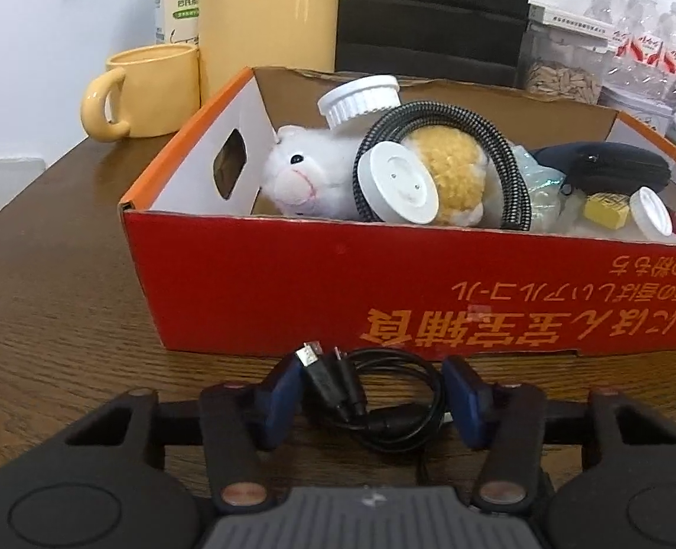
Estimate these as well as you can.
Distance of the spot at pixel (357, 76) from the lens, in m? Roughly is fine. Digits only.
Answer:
0.32
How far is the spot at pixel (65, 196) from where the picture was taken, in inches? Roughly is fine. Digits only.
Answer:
12
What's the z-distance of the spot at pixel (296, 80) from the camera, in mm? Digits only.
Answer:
318
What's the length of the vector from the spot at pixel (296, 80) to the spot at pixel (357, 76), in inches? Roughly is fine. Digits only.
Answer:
2
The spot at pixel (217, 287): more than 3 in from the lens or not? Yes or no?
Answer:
Yes
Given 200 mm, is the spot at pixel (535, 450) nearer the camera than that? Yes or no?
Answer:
Yes
